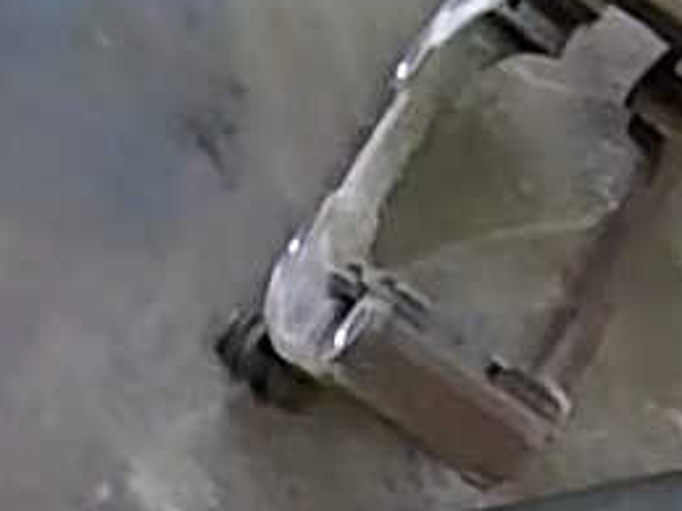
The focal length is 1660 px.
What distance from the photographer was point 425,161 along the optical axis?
24.26 inches

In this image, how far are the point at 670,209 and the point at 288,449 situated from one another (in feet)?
0.550

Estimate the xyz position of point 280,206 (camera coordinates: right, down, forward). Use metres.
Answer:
(-0.022, -0.018, 0.605)

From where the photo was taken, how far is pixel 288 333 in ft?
1.781

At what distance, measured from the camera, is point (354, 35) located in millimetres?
634

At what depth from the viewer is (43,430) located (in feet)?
1.867

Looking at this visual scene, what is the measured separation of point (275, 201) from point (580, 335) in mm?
120

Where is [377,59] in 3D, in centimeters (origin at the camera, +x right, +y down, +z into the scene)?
(1.4, -7.5, 62.9)

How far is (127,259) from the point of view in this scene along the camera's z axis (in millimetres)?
593

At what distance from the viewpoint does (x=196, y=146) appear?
611mm

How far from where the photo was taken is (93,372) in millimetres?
578

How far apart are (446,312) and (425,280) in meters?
0.014

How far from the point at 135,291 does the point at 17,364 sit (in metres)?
0.049

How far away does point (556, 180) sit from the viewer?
24.29 inches

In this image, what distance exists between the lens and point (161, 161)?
60.7 cm

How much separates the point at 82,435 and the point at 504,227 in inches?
6.70

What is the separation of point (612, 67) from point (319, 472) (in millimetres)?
196

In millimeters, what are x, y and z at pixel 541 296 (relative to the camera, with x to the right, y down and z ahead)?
(72, 15, 599)
